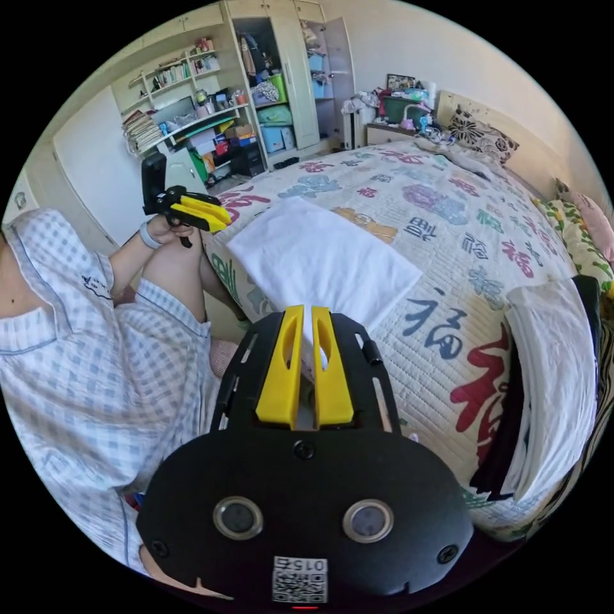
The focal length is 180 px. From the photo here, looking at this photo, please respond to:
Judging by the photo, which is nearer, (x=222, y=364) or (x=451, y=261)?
(x=451, y=261)

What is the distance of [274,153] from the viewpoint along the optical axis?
1.810 metres

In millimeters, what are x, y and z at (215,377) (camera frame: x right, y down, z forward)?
(-239, 170, 409)

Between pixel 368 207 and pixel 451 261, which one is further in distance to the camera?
pixel 368 207

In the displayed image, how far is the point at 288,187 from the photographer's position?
0.478 meters

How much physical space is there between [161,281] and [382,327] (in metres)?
0.538

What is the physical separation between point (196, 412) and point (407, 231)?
52.3 centimetres

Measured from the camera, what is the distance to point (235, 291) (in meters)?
0.440

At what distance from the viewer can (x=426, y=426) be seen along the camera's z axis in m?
0.176

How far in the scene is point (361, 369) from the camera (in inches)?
2.95

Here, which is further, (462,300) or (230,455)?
(462,300)

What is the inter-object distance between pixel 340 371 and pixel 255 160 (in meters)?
2.483

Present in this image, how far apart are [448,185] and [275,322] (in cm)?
75.9

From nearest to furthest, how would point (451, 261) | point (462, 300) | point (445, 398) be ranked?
point (445, 398) < point (462, 300) < point (451, 261)

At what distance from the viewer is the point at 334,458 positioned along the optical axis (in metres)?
0.042

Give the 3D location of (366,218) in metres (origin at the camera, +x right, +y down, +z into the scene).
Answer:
(0.131, -0.206, 0.354)

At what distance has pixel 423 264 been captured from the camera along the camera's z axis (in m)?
0.272

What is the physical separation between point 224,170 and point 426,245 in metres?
2.800

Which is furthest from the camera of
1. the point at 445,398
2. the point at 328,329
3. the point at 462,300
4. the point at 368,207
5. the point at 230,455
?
the point at 368,207

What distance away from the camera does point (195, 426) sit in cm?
21.9

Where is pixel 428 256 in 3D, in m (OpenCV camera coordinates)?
(0.224, -0.103, 0.280)

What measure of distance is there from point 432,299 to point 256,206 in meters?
0.454

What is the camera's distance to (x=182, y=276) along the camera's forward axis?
0.436m
